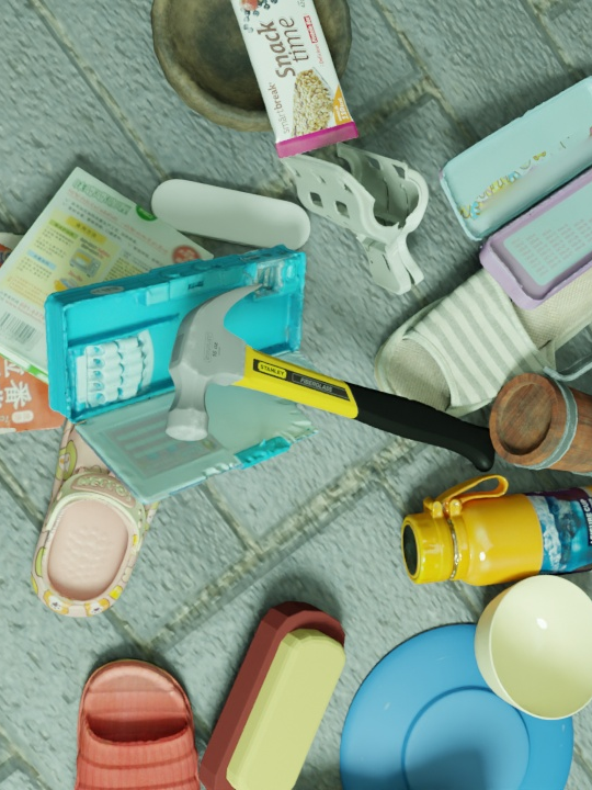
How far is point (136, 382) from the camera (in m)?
0.729
